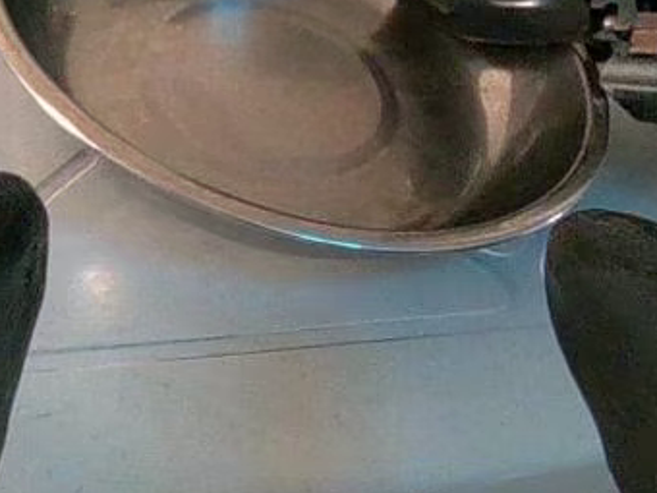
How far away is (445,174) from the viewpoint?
0.213 metres

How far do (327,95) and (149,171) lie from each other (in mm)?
102

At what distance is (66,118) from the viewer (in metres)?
0.138

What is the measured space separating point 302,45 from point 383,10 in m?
0.033

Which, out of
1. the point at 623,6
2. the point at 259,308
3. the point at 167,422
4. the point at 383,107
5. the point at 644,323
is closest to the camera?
the point at 644,323

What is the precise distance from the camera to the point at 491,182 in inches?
8.05

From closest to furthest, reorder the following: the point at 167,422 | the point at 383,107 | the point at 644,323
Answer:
the point at 644,323 < the point at 167,422 < the point at 383,107

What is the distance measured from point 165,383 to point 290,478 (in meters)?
0.028

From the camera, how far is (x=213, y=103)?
21.1cm

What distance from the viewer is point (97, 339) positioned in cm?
14.5

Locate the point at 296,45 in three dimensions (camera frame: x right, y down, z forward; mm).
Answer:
(-10, -63, 241)

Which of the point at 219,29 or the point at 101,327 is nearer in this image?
the point at 101,327

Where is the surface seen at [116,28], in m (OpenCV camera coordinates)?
(-0.061, -0.063, 0.218)

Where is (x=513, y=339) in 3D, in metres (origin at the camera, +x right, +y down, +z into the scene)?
(0.038, 0.019, 0.172)

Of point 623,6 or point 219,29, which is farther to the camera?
point 219,29

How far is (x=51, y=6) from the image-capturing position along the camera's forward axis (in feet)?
0.669

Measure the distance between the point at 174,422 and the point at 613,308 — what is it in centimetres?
7.9

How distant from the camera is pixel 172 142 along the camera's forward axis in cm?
19.4

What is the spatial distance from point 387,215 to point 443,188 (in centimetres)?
2.1

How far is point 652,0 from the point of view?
0.189 meters

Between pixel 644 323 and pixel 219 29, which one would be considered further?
pixel 219 29

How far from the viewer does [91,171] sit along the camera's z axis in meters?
0.180

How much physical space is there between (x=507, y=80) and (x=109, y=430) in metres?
0.153
